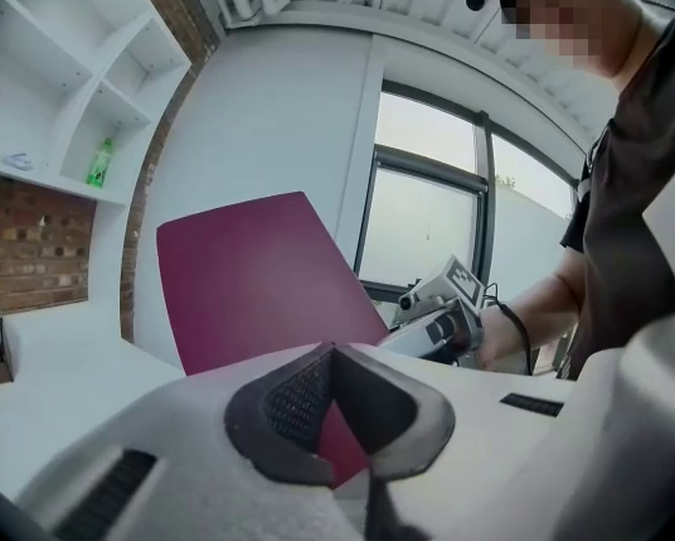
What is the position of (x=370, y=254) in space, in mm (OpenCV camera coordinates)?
(200, -97, 1125)

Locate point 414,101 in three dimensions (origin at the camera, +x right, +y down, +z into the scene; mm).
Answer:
(619, -1291, 1084)

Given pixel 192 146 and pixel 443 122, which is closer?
pixel 192 146

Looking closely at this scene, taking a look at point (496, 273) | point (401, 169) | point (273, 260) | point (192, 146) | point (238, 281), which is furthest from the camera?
point (496, 273)

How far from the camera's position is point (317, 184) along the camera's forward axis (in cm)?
77.5

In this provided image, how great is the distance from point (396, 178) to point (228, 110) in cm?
105.4

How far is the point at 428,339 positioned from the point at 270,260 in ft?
0.562

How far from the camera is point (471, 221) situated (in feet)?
3.783

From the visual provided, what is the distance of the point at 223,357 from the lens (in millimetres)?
132

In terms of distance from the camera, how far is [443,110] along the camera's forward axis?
43.15 inches

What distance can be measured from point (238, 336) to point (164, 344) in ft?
3.692

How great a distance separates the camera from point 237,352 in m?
0.137

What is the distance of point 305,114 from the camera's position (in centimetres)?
73.8

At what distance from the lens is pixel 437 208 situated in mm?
1128

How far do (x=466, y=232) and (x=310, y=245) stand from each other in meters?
1.343

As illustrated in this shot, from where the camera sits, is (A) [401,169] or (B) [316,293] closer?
(B) [316,293]

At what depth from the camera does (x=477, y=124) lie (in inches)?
43.27

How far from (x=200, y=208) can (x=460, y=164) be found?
1704 millimetres

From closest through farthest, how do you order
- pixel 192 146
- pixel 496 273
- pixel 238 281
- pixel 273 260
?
1. pixel 238 281
2. pixel 273 260
3. pixel 192 146
4. pixel 496 273

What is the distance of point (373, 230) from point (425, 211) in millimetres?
373

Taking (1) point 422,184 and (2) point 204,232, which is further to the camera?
(1) point 422,184

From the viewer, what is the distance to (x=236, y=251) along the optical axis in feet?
0.574

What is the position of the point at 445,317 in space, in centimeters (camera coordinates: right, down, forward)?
(11.3, 5.1, 18.6)
